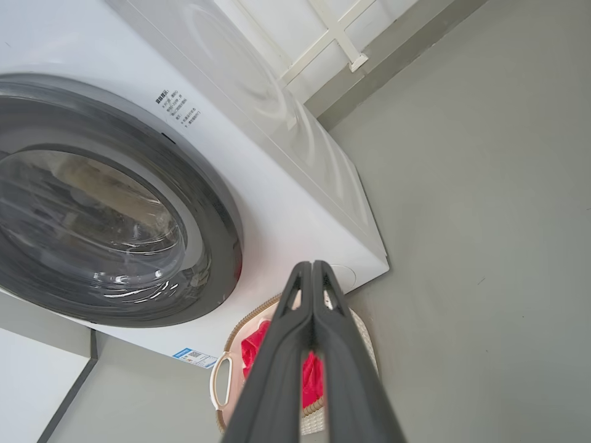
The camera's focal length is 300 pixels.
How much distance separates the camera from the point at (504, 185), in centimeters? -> approx. 53.8 cm
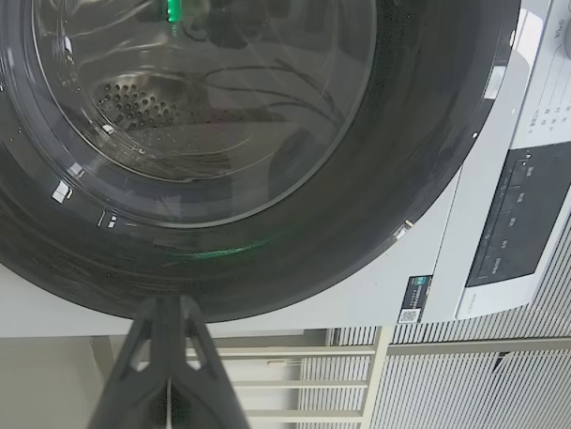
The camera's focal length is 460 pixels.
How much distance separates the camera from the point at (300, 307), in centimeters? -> approx. 51.6 cm
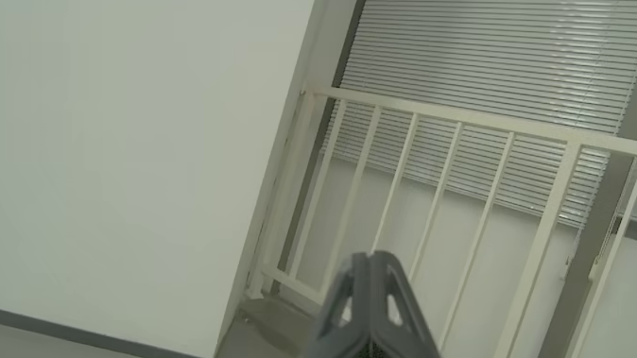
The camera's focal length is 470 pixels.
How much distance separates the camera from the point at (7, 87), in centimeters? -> approx. 159.6 cm
